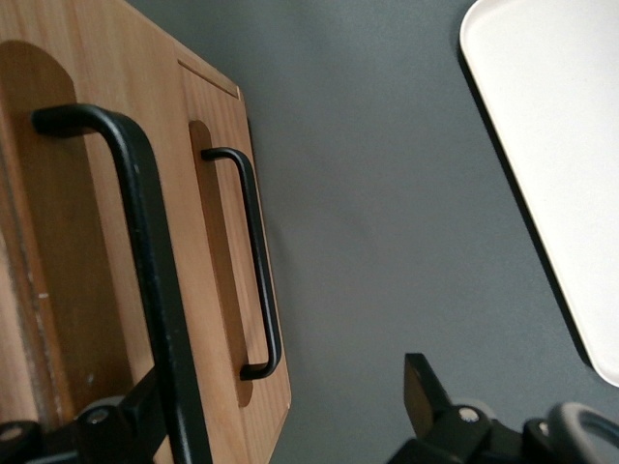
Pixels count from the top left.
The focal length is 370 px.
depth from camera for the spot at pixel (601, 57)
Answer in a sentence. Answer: It's 12.6 inches away.
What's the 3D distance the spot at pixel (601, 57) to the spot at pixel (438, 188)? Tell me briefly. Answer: Close to 6.8 inches.
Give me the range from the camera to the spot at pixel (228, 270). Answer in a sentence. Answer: I'd estimate 10.5 inches.
